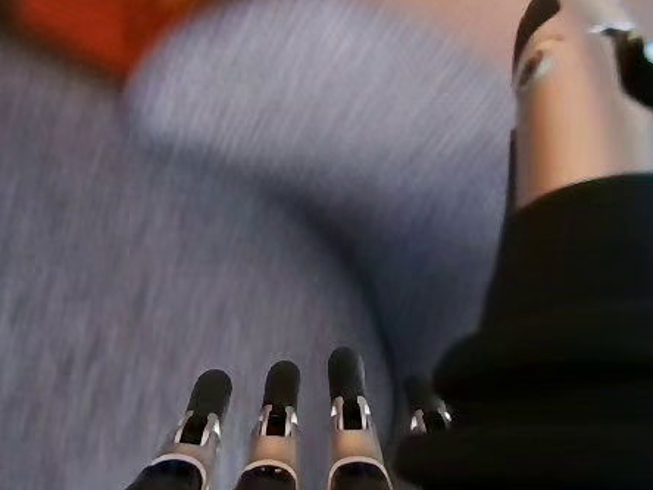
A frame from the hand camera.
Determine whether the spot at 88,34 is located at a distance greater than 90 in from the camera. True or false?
false

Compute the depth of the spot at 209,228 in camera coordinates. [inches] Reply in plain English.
The spot at 209,228 lies at roughly 20.2 in from the camera.

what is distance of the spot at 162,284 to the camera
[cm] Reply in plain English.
Measured from the camera, the spot at 162,284 is 42.0 cm away.

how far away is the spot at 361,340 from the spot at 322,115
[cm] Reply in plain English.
From the spot at 322,115 to the spot at 361,340 it is 33.2 cm.

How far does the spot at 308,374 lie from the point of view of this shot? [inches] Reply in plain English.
The camera sees the spot at 308,374 at a depth of 20.9 in.

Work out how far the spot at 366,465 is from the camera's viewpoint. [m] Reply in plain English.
The camera sees the spot at 366,465 at a depth of 0.099 m.

